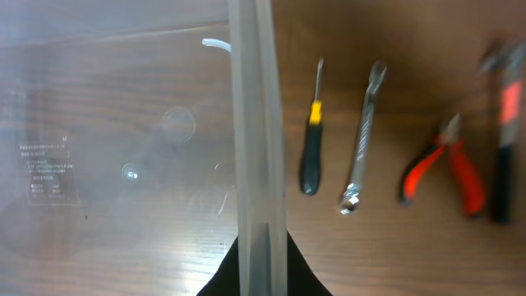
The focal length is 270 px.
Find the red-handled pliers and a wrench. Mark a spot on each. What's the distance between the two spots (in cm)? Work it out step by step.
Red-handled pliers: at (464, 172), depth: about 27.9 cm
Wrench: at (349, 201), depth: about 28.6 cm
Offset in the image plane: about 12.4 cm
Depth offset = 28.6 - 27.9 = 0.7 cm
Straight-line distance = sqrt(offset in the image plane^2 + depth offset^2) = sqrt(12.4^2 + 0.7^2) = 12.4 cm
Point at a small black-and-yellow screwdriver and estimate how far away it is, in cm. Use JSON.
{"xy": [311, 161], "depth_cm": 27.7}
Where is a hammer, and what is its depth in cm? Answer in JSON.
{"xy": [505, 60], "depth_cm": 29.3}
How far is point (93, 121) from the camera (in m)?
0.315
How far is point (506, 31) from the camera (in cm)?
29.7
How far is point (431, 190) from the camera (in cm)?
28.3
